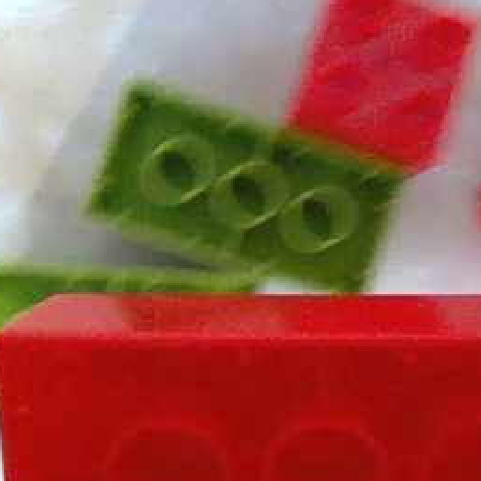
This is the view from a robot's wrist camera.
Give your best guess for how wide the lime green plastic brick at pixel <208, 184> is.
3.2 cm

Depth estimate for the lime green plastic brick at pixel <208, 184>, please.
15.8 cm

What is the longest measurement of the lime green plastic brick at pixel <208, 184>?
6.2 cm

